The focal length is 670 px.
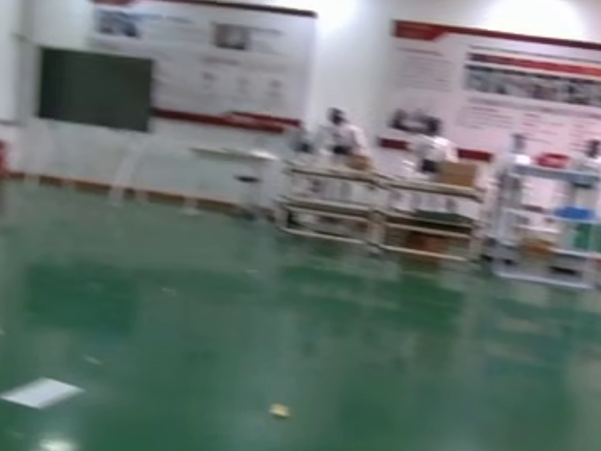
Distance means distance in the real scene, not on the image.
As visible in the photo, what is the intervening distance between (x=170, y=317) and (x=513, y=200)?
3.758 metres

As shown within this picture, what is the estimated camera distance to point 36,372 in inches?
116.20

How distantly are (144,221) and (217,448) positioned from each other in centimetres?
444.8

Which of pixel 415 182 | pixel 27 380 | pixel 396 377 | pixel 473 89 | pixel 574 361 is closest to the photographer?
pixel 27 380

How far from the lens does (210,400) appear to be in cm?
285.8

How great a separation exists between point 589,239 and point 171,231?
3.916m

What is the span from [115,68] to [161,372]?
16.703ft

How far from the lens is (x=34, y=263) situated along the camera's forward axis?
4.725 metres

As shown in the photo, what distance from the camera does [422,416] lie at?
291.2 cm

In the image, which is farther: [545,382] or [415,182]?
[415,182]

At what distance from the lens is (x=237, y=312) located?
4.140 meters

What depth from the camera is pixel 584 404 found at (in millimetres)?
3213

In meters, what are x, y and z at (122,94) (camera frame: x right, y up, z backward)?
(-1.871, 1.395, -7.417)

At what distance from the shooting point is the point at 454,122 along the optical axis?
23.410 ft

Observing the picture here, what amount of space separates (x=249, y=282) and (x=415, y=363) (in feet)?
5.449

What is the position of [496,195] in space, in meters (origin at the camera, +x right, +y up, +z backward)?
(1.927, 0.292, -6.353)

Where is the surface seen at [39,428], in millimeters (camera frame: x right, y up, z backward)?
(-924, -726, -2462)

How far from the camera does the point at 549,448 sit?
269.8 centimetres

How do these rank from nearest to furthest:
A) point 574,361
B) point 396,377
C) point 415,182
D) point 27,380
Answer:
1. point 27,380
2. point 396,377
3. point 574,361
4. point 415,182

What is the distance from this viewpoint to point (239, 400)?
113.74 inches

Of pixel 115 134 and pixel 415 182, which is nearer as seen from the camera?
pixel 415 182

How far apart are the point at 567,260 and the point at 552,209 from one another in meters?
0.531

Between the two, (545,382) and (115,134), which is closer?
(545,382)
